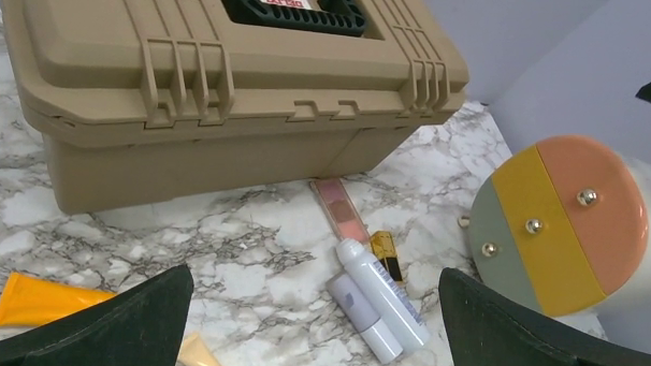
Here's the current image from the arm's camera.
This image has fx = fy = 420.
Looking at this frame, should the TCP go left to align with the tan tube at <197, 357>?
1) Yes
2) No
Answer: 1
If you want to line up with the orange tube at <32, 302>, is it a left or a right move?
1) right
2) left
Answer: 2
what's the forward distance to the orange tube at <32, 302> from the fingertips along the gripper's pointing direction
1) 9.2 centimeters
2) 24.9 centimeters
3) 41.1 centimeters
4) 15.1 centimeters
Answer: 1
